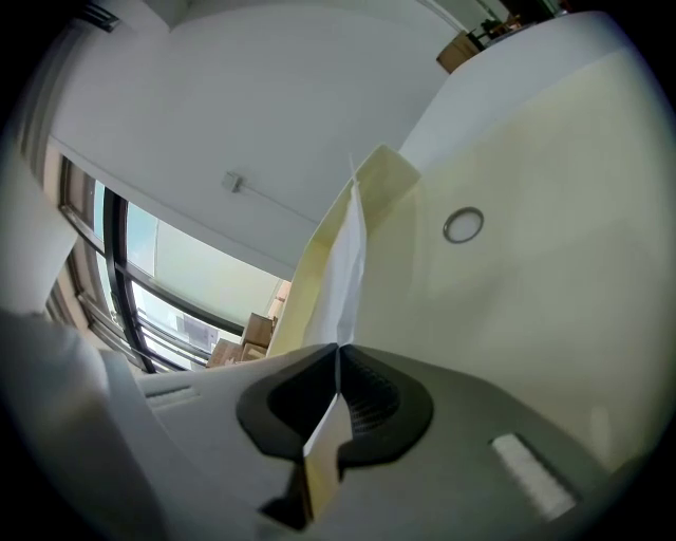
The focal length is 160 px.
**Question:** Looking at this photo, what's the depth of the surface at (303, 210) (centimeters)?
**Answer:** Approx. 78.4 centimeters.

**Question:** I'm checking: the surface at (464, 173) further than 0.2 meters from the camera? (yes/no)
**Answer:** No.

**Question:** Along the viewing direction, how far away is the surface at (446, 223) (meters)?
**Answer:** Approx. 0.108 meters.

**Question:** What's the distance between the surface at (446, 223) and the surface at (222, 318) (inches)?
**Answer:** Approx. 75.1 inches.

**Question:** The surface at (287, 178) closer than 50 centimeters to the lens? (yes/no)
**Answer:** No.

